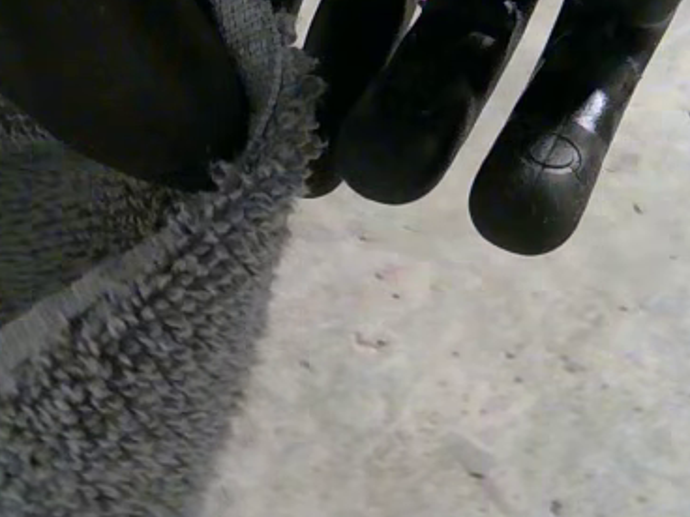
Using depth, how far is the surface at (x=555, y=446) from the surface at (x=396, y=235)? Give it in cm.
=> Close to 21.4 centimeters.
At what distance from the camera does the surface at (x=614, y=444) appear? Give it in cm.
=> I'd estimate 59.5 centimeters.
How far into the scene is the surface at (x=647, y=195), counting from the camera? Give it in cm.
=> It's roughly 67.6 centimeters from the lens.
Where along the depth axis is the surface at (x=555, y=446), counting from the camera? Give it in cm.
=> I'd say 59.1 centimeters.
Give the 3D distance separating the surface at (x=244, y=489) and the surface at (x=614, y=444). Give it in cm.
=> Roughly 29.1 centimeters in a straight line.
